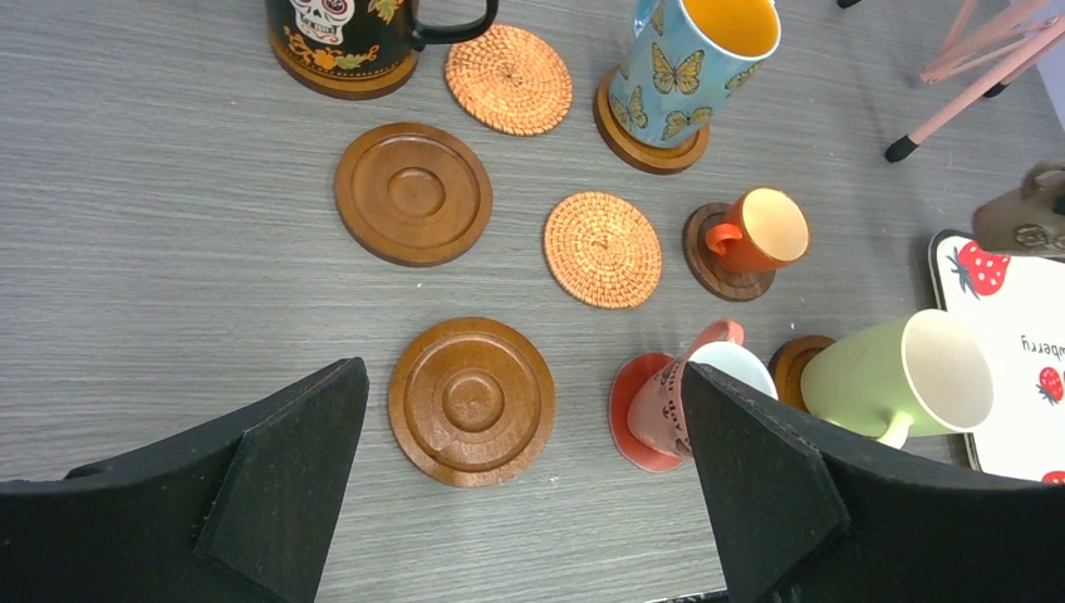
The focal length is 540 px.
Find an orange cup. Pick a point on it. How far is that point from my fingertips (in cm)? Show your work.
Where the fingertips would meet: pixel (520, 369), depth: about 14.9 cm
Orange cup: pixel (760, 239), depth: about 39.8 cm
Forward = object depth - fingertip depth = 39.8 - 14.9 = 24.9 cm
Right of the fingertips: about 17.1 cm
Down from the fingertips: about -6.5 cm
Straight-line distance = sqrt(forward^2 + right^2 + down^2) = sqrt(24.9^2 + 17.1^2 + (-6.5)^2) = 30.9 cm
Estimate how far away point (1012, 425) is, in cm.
50.2
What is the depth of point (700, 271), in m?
0.439
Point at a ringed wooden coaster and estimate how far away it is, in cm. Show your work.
Pixel: (471, 390)
Opposite edges: (472, 318), (472, 486)
Size in pixels = 486 - 318 = 168 px
True size: about 10.7 cm
Distance from the camera = focal length * true size / size in pixels = 540 * 10.7 / 168 = 34.4 cm
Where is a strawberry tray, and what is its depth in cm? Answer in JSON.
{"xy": [1000, 292], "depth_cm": 55.4}
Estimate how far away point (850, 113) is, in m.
0.576
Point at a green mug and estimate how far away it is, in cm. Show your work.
Pixel: (897, 383)
Opposite edges: (878, 324), (912, 435)
Size in pixels = sqrt((912 - 878)^2 + (435 - 324)^2) = 116 px
True size: about 7.4 cm
Distance from the camera = focal length * true size / size in pixels = 540 * 7.4 / 116 = 34.4 cm
